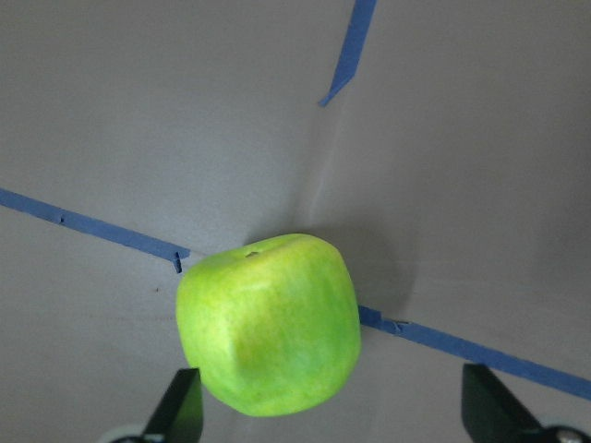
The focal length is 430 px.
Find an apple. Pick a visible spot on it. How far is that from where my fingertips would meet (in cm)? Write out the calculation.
Where the fingertips would meet: at (330, 379), depth ≈ 16.0 cm
Apple: at (268, 314), depth ≈ 15.5 cm
Forward = object depth − fingertip depth = 15.5 − 16.0 = -0.5 cm
Right of the fingertips ≈ -2.3 cm
Down from the fingertips ≈ -2.5 cm
Total distance = √(forward² + right² + down²) = √((-0.5)² + (-2.3)² + (-2.5)²) = 3.4 cm
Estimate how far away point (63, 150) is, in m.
0.233
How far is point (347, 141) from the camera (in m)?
0.203
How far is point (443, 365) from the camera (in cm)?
21.0
